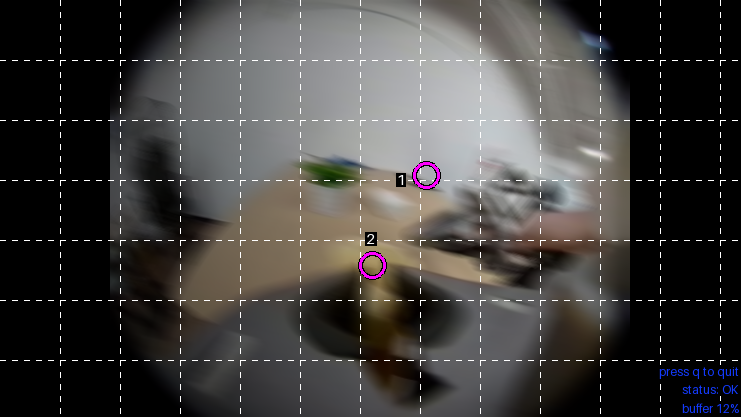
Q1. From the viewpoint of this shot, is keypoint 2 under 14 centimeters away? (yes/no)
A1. yes

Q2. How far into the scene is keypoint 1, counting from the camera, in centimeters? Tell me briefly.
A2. Keypoint 1 sits about 112.0 centimeters away.

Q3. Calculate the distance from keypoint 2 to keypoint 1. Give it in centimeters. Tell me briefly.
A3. 119.6 centimeters

